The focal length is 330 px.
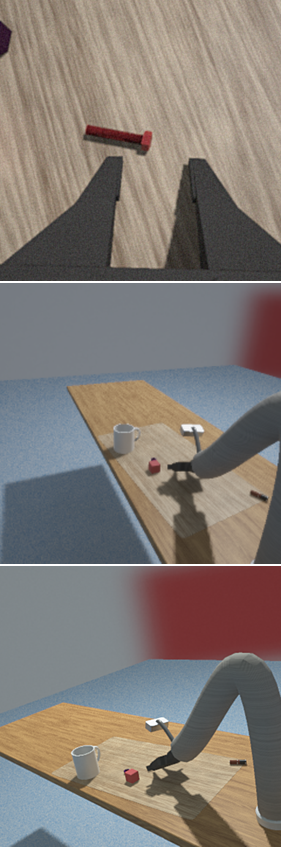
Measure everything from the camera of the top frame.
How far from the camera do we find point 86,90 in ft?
0.511

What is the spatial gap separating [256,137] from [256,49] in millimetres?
41

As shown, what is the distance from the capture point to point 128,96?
15.3cm

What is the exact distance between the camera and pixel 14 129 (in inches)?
6.19

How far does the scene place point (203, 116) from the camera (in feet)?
0.481

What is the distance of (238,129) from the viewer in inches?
5.65

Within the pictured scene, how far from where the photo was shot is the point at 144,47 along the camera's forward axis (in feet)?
0.511

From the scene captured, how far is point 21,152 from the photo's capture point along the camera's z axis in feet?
0.508

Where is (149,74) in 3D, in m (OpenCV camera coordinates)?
(0.004, -0.031, 0.153)

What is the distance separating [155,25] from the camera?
0.514 feet

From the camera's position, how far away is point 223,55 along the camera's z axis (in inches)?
5.91

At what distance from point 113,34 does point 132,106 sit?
0.125 feet

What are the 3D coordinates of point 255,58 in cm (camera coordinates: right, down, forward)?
(5.3, -3.8, 14.8)

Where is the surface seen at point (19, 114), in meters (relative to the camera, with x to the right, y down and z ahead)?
(-0.058, -0.013, 0.158)
